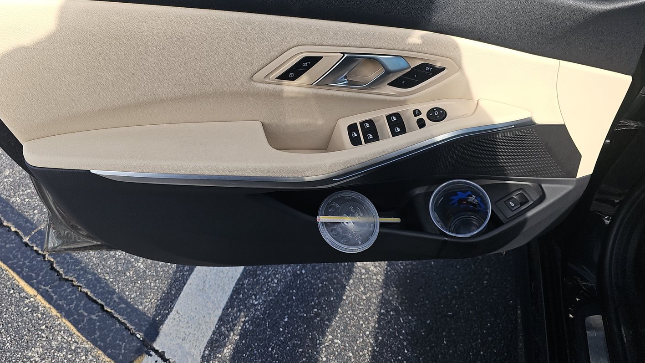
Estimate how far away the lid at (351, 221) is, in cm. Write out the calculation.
Opposite edges: (316, 220), (379, 220)
Physical size ≈ 9.8 cm
Size in the image = 379 - 316 = 63 px
Focal length ≈ 480 px
Depth = focal length · physical size / size in the image = 480 · 9.8 / 63 = 74.7 cm
